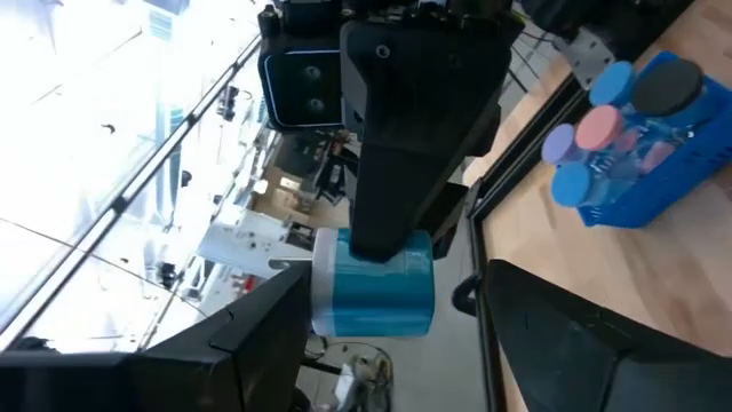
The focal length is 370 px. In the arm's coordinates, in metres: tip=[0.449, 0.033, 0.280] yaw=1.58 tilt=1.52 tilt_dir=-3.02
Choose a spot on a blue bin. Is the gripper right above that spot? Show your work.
Blue bin: pixel (698, 159)
Spot straight below the gripper: (403, 273)
Gap right in the image ≈ 0.070 m
Gap up in the image ≈ 0.208 m
Image right, in the arm's axes = (cos(yaw), sin(yaw)) = (cos(1.58), sin(1.58)) = (-0.009, 1.000)
Image up, in the arm's axes = (-sin(yaw), cos(yaw)) = (-1.000, -0.009)
Move = gap right · image right + gap up · image up = 0.070 · (-0.009, 1.000) + 0.208 · (-1.000, -0.009) = (-0.209, 0.068) m
New position = tip + move = (0.449, 0.033) + (-0.209, 0.068) = (0.240, 0.101) m
Distance to move = √((-0.209)² + 0.068²) = 0.220 m
Lined up (within 0.02 m)? 0.220 ≥ 0.02, so no
